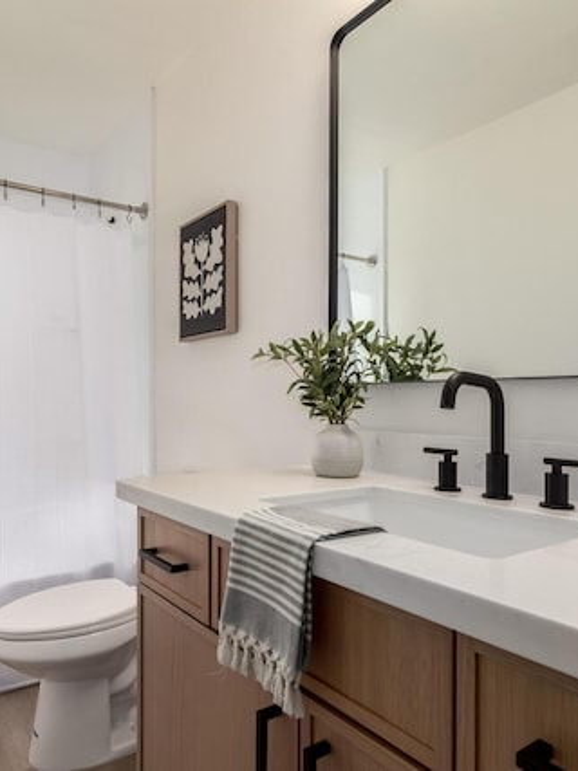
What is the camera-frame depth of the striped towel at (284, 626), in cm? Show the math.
Edge pixels: (377, 525), (292, 717)
Actual size across the view ≈ 27.8 cm
Size in the image = √((377 - 292)² + (717 - 525)²) = 210 px
Focal length ≈ 540 px
Depth = focal length × actual size / size in the image = 540 × 27.8 / 210 = 71.5 cm
